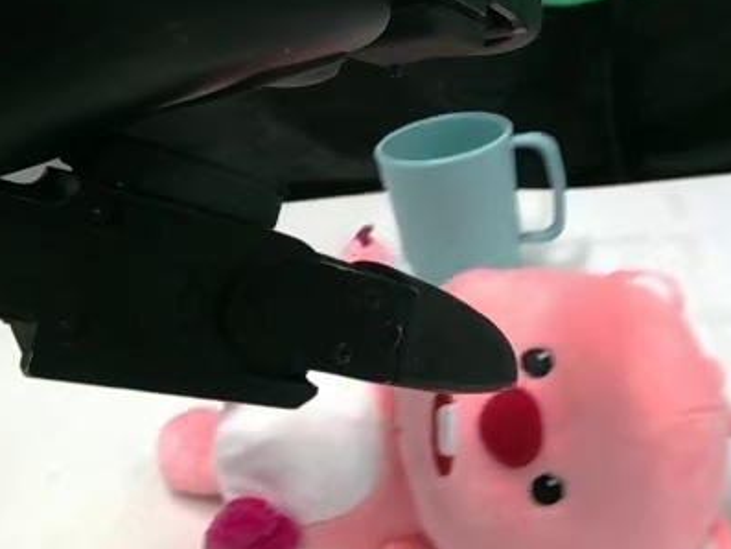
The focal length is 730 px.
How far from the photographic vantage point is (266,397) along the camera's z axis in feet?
0.356

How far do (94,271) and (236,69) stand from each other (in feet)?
0.109

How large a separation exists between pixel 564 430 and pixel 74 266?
16.6 centimetres

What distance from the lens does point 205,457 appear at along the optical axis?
1.126 ft

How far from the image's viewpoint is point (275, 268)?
0.351ft

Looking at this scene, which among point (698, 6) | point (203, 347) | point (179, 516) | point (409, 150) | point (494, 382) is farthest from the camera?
point (698, 6)

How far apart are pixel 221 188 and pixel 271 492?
177 millimetres

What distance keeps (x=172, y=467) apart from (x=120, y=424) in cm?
8.2

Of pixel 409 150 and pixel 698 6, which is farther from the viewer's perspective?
pixel 698 6

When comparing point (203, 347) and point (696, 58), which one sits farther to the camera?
point (696, 58)

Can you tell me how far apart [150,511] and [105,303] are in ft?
0.980

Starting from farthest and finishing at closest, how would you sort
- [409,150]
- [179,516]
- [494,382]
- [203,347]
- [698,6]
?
[698,6] → [409,150] → [179,516] → [494,382] → [203,347]

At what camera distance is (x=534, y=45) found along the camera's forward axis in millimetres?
872

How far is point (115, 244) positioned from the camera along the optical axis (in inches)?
3.59

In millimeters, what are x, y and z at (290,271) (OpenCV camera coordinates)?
(-11, -1, 109)

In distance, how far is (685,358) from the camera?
0.222 m

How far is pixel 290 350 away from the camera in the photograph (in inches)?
4.32

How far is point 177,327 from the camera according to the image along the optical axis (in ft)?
0.322

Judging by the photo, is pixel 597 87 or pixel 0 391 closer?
pixel 0 391

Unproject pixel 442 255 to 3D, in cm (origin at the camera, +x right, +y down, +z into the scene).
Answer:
(4.6, -1.2, 43.5)

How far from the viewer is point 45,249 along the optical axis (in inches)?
3.37

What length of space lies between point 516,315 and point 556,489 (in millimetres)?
54

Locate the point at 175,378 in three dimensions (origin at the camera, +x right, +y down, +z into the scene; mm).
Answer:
(-25, 14, 99)
